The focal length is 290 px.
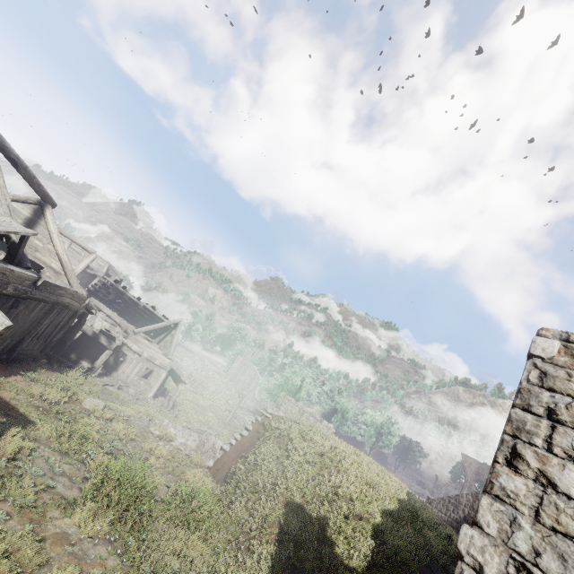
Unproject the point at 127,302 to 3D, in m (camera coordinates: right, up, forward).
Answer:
(-14.92, -1.47, 26.91)

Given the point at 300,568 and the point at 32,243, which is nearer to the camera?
the point at 300,568

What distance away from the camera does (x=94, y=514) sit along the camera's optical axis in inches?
235

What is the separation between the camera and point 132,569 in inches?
204

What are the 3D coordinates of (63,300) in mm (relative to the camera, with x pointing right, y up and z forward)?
(-9228, -536, 11836)

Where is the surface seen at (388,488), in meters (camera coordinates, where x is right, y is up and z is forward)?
(3.24, -6.41, 9.14)

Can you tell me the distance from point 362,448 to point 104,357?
58284 mm

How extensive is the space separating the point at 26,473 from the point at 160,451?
4521 mm

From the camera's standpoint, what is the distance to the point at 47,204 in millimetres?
14195

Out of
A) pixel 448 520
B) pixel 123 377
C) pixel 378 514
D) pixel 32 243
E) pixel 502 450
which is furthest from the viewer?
pixel 448 520

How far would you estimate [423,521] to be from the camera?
26.7ft

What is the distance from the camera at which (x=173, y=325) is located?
28.3 meters

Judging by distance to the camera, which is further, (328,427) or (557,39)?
(557,39)

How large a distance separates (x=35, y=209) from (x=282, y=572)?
1763cm

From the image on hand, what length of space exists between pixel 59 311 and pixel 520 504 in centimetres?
1551

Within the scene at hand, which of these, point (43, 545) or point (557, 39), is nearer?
point (43, 545)

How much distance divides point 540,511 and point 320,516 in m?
6.73

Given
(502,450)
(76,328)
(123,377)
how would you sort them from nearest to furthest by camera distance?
1. (502,450)
2. (76,328)
3. (123,377)

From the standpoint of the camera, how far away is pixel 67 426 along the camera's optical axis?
8.25m

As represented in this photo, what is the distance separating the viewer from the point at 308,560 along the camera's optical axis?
6.95 m

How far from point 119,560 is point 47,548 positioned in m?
1.19

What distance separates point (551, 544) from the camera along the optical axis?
2.57 meters

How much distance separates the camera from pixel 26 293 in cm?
939
